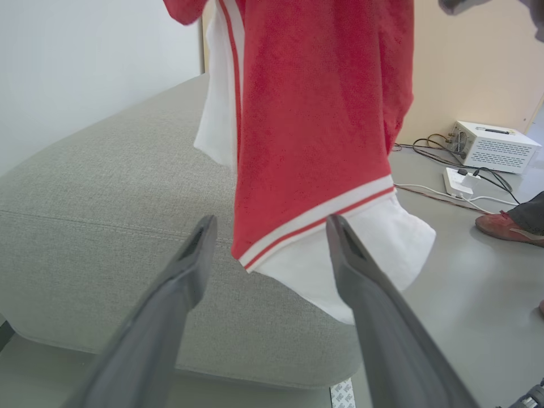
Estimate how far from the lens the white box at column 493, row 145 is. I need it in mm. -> 1246 millimetres
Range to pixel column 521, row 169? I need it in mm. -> 1284 millimetres
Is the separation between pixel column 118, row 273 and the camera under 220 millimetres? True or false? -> False
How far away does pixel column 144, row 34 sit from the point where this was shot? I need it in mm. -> 794 millimetres
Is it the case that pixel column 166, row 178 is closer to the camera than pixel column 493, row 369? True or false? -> True
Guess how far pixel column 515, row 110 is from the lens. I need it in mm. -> 1337 millimetres
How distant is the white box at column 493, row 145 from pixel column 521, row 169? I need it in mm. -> 201 millimetres
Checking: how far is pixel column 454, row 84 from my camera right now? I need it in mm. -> 1301 millimetres
